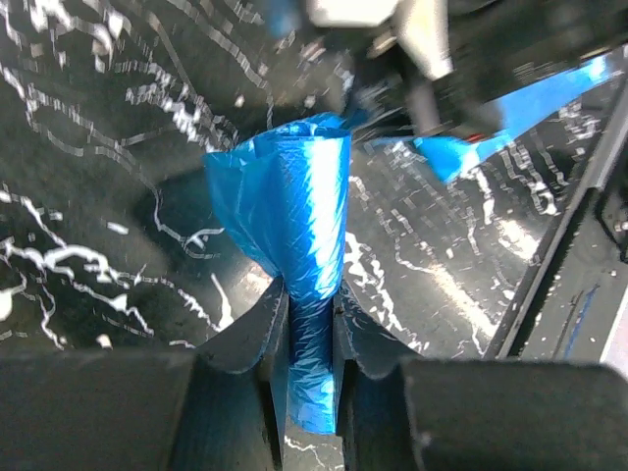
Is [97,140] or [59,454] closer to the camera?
[59,454]

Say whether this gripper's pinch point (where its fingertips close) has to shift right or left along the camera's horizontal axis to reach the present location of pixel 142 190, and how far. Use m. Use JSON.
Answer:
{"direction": "left", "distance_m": 0.092}

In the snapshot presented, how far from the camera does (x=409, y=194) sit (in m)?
0.297

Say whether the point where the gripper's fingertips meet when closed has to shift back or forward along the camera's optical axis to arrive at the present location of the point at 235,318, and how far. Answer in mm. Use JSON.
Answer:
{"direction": "forward", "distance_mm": 83}

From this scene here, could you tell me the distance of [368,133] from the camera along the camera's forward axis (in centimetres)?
23.8

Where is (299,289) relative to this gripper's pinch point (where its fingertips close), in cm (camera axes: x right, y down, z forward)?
(-0.3, -0.3, -2.8)

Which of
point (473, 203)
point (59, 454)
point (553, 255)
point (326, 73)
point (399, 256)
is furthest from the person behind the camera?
point (553, 255)

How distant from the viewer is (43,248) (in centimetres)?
18.7

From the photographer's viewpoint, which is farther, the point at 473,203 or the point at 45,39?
the point at 473,203

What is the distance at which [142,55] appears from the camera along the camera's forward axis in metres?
0.208

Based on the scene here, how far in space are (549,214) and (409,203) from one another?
0.186m

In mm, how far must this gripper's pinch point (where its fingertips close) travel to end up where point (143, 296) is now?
110

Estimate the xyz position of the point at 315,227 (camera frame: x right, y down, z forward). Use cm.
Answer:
(0.0, -0.4, 11.6)

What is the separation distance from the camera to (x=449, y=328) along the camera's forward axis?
31.7cm

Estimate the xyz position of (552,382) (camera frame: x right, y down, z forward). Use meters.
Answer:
(0.020, 0.012, 0.032)

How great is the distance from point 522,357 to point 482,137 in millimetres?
259

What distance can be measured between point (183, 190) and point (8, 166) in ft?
0.266

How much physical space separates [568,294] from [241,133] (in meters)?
0.370

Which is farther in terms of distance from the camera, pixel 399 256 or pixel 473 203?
pixel 473 203

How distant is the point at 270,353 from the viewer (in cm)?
8.2

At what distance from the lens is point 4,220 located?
0.180 m

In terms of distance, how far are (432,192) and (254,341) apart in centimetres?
25.5

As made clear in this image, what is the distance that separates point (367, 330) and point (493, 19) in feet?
0.415

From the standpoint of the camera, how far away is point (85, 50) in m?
0.195

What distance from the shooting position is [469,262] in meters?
0.328

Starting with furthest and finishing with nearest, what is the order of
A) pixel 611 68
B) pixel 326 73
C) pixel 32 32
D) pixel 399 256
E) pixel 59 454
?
pixel 611 68
pixel 399 256
pixel 326 73
pixel 32 32
pixel 59 454

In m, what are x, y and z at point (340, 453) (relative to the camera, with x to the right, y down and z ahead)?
(0.018, 0.151, 0.267)
